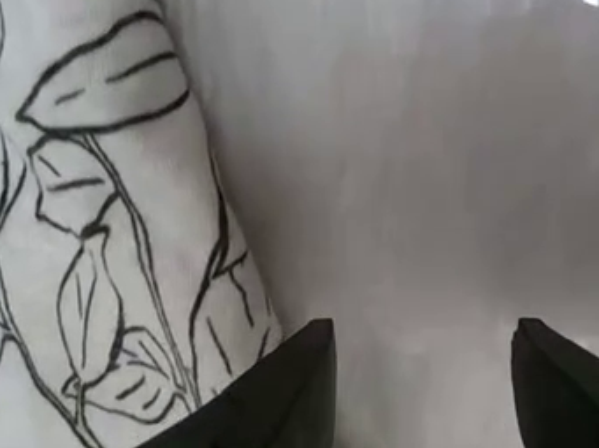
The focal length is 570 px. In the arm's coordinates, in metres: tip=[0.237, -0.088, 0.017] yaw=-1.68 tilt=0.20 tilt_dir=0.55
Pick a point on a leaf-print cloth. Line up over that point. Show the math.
Leaf-print cloth: pixel (37, 310)
Where the gripper would land: (422, 322)
Offset right in the image ≈ -0.083 m
Offset up in the image ≈ 0.003 m
Image right, in the arm's axes = (cos(yaw), sin(yaw)) = (cos(-1.68), sin(-1.68)) = (-0.109, -0.994)
Image up, in the arm's axes = (-sin(yaw), cos(yaw)) = (0.994, -0.109)
Move = offset right × image right + offset up × image up = -0.083 × (-0.109, -0.994) + 0.003 × (0.994, -0.109) = (0.012, 0.082) m
Goal = tip + move = (0.237, -0.088) + (0.012, 0.082) = (0.249, -0.006) m
Length of the move = √(0.012² + 0.082²) = 0.083 m
Lined up already (within 0.02 m)? 0.083 ≥ 0.02, so no
